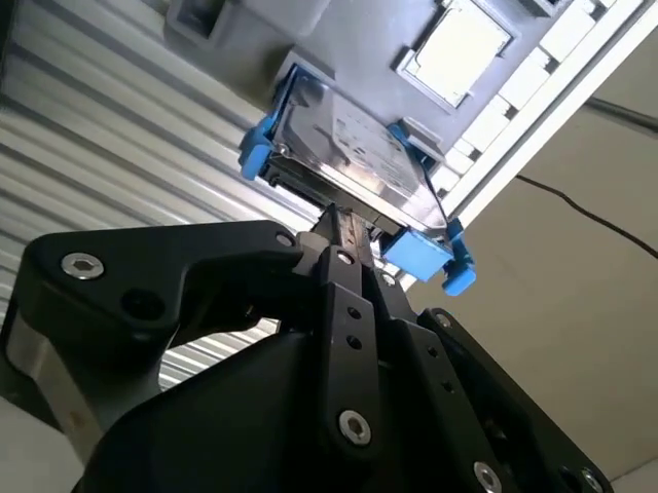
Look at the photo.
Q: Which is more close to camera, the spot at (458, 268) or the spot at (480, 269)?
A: The spot at (458, 268).
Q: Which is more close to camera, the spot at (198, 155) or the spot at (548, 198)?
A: The spot at (198, 155).
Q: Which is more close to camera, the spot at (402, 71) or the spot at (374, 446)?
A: The spot at (374, 446).
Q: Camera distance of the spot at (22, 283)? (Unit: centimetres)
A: Around 6.8 cm.
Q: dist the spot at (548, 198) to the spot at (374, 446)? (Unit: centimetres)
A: Around 136.9 cm.
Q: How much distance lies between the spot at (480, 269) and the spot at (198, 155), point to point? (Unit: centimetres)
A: Around 124.9 cm.
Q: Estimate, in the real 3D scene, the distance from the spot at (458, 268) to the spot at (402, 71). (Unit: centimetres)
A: Around 15.4 cm.
